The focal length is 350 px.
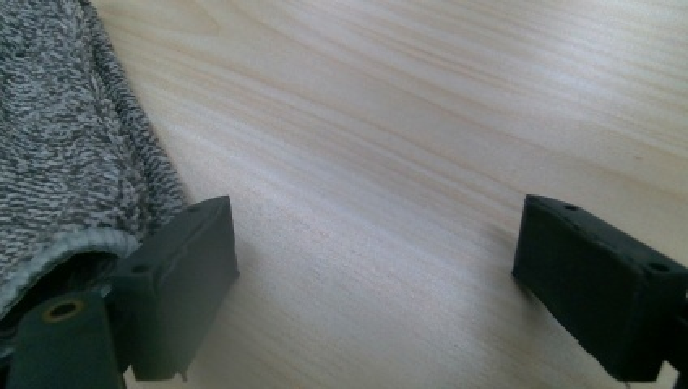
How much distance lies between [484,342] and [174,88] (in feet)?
0.446

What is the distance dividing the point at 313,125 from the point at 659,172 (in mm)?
116

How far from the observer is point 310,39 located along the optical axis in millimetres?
144

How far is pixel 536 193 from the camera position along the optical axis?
11.2cm

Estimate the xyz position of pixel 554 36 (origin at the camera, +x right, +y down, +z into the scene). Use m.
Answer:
(0.086, -0.064, 0.143)

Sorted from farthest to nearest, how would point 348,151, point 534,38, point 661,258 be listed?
1. point 534,38
2. point 348,151
3. point 661,258

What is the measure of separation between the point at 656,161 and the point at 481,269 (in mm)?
74

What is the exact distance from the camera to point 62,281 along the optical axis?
0.077 m

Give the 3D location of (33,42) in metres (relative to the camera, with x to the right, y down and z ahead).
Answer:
(-0.108, -0.053, 0.122)

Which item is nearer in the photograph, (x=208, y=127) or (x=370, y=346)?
(x=370, y=346)

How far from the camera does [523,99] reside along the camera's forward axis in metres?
0.129

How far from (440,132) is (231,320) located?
0.090m

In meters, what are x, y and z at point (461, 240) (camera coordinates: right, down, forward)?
(0.036, 0.014, 0.106)

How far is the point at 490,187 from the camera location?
0.114m

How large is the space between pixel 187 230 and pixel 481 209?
0.084m

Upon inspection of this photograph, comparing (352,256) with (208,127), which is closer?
(352,256)

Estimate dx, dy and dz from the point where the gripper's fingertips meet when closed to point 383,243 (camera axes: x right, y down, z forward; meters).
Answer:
(0.003, 0.008, -0.006)

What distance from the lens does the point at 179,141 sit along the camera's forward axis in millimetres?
123

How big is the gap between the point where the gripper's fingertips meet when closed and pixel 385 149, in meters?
0.024

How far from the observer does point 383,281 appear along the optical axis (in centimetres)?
10.1

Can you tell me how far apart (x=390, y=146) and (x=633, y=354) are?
82 millimetres

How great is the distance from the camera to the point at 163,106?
130mm

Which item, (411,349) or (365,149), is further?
(365,149)

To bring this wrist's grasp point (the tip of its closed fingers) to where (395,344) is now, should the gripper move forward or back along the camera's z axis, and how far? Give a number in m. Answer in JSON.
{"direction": "back", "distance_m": 0.019}

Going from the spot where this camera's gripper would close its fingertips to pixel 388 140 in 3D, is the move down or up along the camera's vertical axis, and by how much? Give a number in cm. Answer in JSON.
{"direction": "up", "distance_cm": 2.5}

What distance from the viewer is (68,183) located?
3.71 inches

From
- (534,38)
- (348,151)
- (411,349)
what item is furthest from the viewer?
(534,38)
